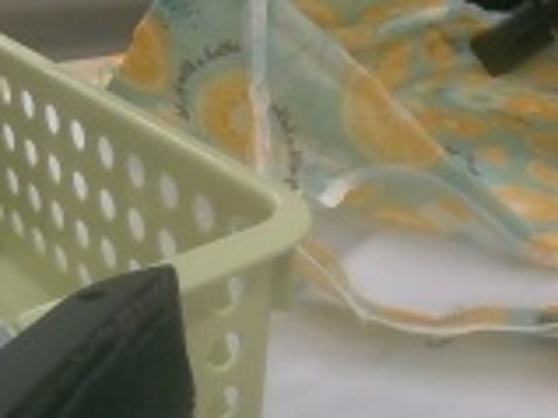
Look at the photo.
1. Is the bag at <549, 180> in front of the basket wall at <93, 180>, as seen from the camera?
No
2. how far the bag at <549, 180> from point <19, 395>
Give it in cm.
They're about 33.0 cm apart.
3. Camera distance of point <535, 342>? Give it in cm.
Maybe 26.2 cm.
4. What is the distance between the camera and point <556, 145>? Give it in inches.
It's roughly 14.6 in from the lens.
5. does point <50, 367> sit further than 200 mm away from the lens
No
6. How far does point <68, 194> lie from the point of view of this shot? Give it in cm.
Somewhere near 24.9 cm.
